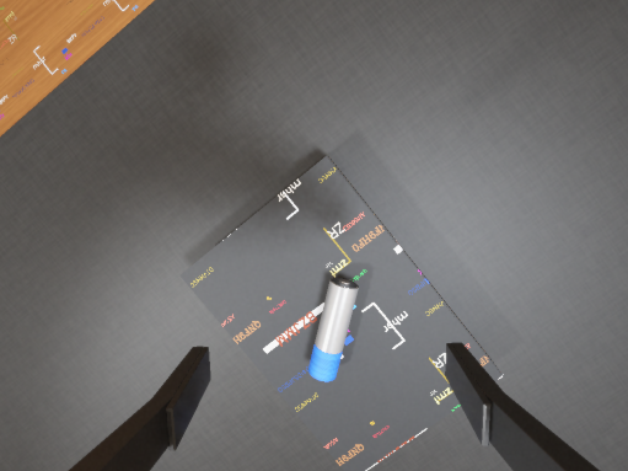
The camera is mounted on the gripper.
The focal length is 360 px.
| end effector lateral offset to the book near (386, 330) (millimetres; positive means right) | 45 |
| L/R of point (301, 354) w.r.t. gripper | left |
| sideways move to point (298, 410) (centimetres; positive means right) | -2 |
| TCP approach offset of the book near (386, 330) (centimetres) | 13 |
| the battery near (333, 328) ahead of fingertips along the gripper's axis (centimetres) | 11 |
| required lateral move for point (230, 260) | left |
